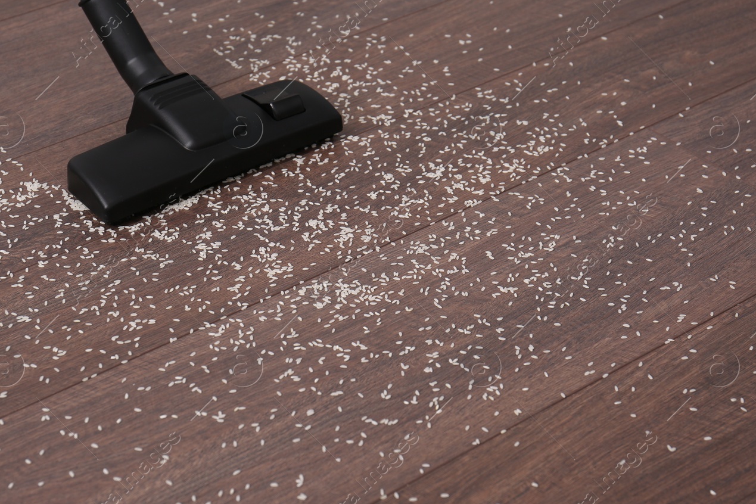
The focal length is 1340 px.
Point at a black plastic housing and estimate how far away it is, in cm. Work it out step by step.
Location: (190, 170)
Endpoints: (74, 193), (336, 111)
Size in the image = sqrt((336 - 74)^2 + (193 - 111)^2) = 275 px
Physical size: about 26.0 cm
Distance = focal length * physical size / size in the image = 1340 * 26.0 / 275 = 126.7 cm
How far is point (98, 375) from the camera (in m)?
1.111
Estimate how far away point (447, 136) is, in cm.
135.8
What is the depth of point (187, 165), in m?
1.257
